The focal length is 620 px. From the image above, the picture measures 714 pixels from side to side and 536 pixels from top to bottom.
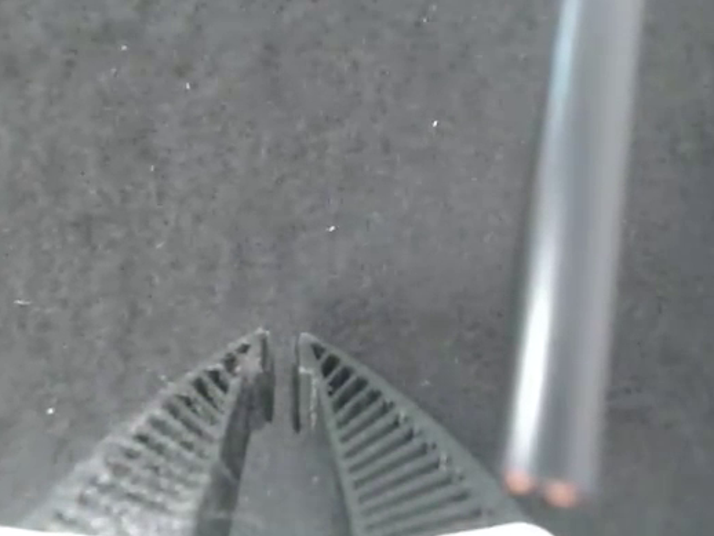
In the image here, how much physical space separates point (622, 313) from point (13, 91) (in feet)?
0.45

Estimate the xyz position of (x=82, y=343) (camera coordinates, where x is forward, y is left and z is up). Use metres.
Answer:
(0.129, 0.058, -0.016)

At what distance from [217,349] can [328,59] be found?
0.07 metres

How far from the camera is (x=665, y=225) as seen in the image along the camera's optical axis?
0.425 feet

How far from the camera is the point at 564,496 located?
12.6 cm

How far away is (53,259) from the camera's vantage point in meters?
0.13

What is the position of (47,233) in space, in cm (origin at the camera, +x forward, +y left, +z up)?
(13.1, 6.6, 0.7)

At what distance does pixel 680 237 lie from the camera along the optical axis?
129 millimetres

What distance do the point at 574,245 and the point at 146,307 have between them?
8.8cm

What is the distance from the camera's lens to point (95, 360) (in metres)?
0.13

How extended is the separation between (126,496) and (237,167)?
70 millimetres

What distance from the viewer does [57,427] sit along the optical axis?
12.8 centimetres

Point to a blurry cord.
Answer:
(569, 221)

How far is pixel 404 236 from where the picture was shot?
0.13 metres

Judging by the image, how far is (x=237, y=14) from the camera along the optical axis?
0.436 feet
